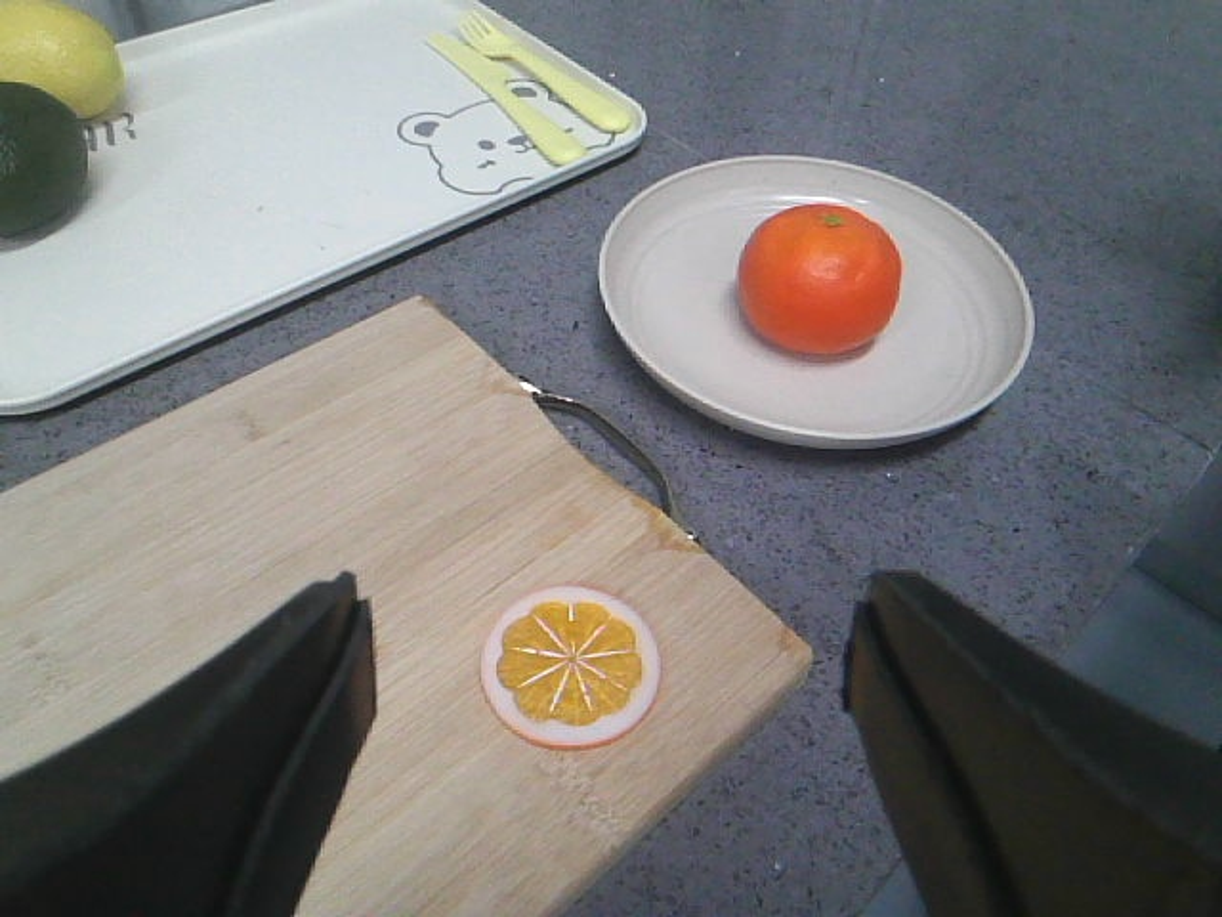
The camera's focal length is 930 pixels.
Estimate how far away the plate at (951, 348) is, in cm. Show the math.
Real size ≈ 19.7 cm
Edge pixels: (601, 249), (1025, 355)
Apparent size = √((1025 − 601)² + (355 − 249)²) = 437 px
Distance = focal length × real size / apparent size = 930 × 19.7 / 437 = 41.9 cm
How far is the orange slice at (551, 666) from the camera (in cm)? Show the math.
Real size ≈ 5.8 cm
Edge pixels: (482, 666), (659, 666)
Apparent size = 659 − 482 = 177 px
Distance = focal length × real size / apparent size = 930 × 5.8 / 177 = 30.5 cm
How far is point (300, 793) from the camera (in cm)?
9.4
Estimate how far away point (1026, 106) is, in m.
0.607
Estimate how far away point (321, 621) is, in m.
0.101
